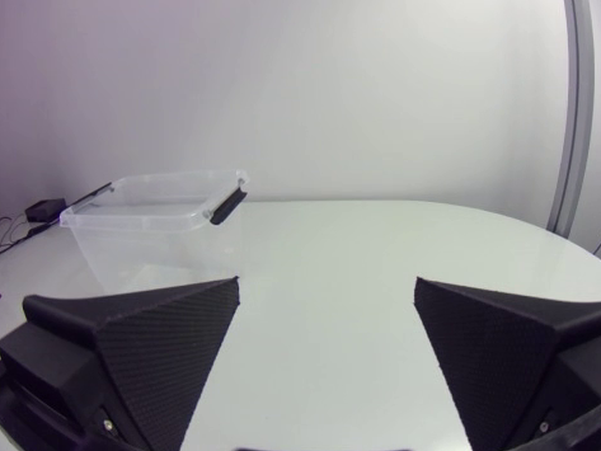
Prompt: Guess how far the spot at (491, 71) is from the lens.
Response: ~22.2 in

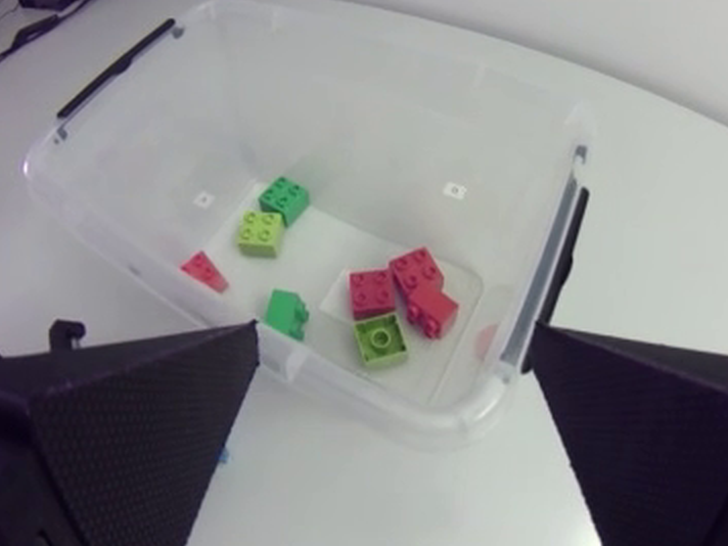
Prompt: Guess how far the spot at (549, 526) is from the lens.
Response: ~10.6 in

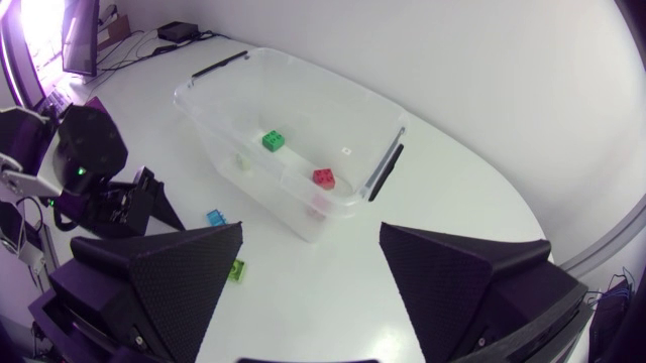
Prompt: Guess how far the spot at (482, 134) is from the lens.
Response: ~20.2 in

